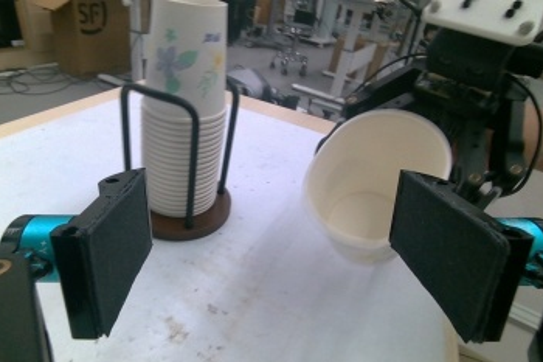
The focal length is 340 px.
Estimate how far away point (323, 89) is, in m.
3.17
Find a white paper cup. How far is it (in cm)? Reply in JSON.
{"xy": [387, 142], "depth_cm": 18.6}
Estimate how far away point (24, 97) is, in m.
2.10
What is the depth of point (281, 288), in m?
0.28
